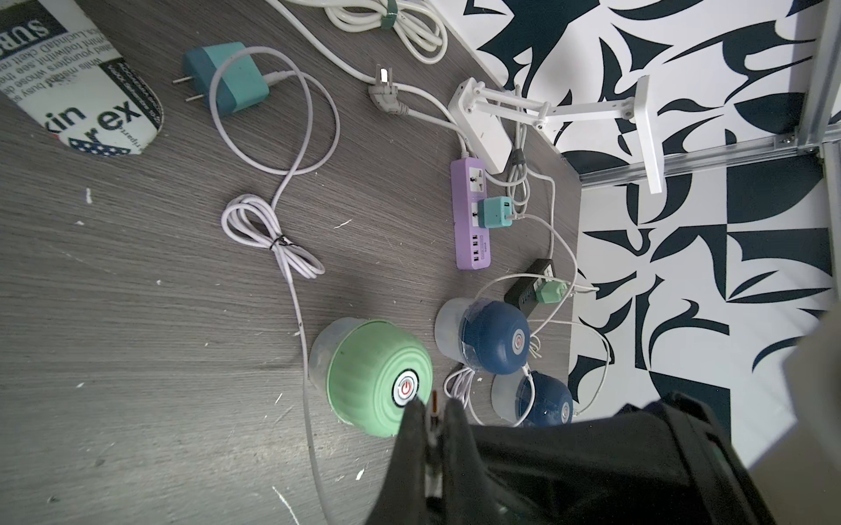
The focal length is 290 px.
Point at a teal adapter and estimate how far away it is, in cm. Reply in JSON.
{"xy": [495, 208], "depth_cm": 42.2}
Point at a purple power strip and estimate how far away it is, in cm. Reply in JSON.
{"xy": [468, 181], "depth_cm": 43.5}
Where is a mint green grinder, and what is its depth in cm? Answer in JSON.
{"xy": [369, 359], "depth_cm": 22.8}
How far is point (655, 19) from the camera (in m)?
0.450
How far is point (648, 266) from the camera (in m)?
0.737
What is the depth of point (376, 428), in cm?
22.8
